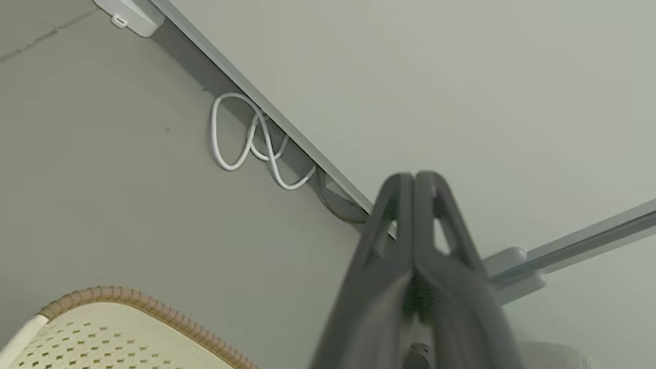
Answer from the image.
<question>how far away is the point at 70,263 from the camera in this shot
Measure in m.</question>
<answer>I'd say 0.586 m.</answer>
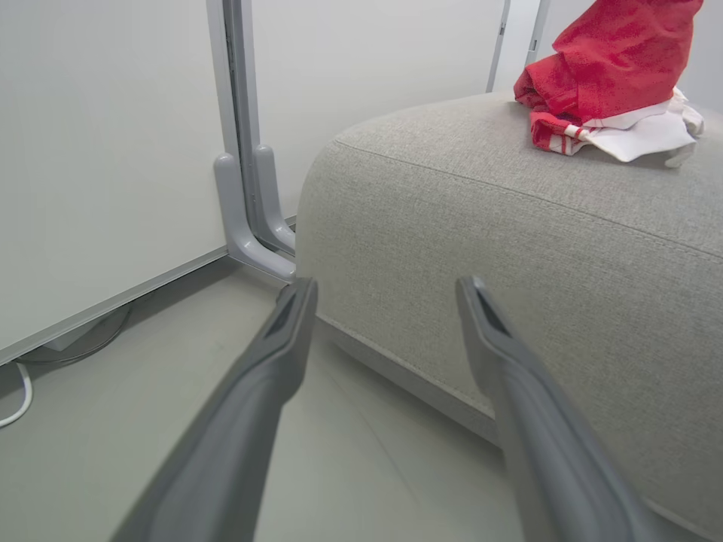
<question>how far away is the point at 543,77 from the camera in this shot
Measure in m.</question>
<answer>I'd say 0.347 m.</answer>
